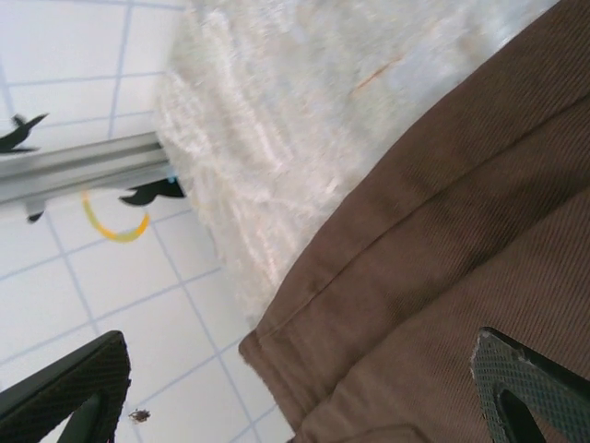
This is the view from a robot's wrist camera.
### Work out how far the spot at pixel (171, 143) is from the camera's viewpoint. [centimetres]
Around 35.3 cm.

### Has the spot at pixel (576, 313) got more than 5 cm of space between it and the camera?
Yes.

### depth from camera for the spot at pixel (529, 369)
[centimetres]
Around 7.1 cm.

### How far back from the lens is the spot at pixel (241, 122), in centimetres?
Around 24.6 cm.

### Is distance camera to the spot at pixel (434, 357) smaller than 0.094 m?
No.

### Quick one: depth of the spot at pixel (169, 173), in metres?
Around 0.426 m.

